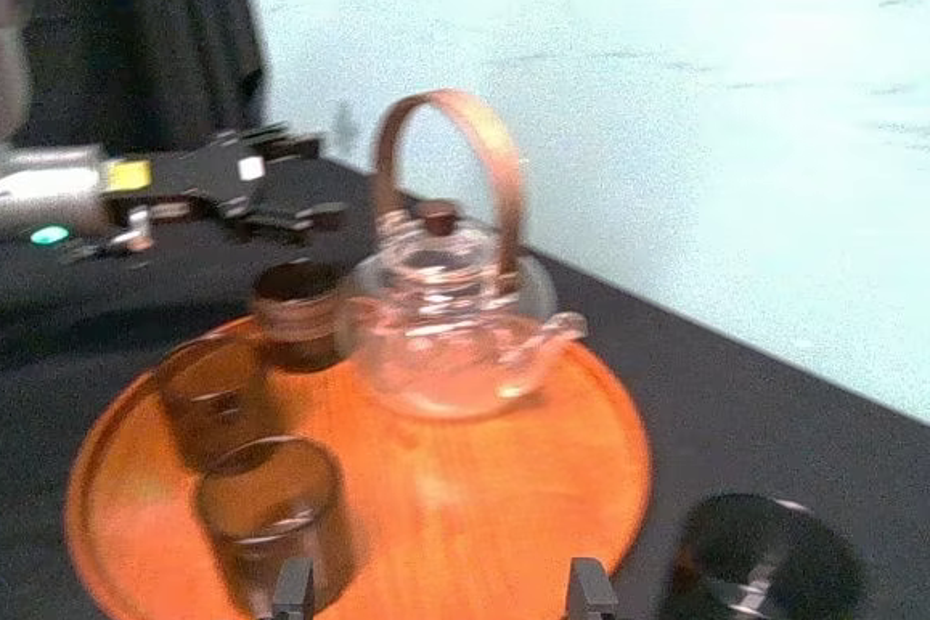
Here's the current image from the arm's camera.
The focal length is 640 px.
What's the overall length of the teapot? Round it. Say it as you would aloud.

Nineteen centimetres

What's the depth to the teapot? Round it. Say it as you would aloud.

Thirty-seven centimetres

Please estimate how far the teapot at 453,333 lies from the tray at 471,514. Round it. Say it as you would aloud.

Eleven centimetres

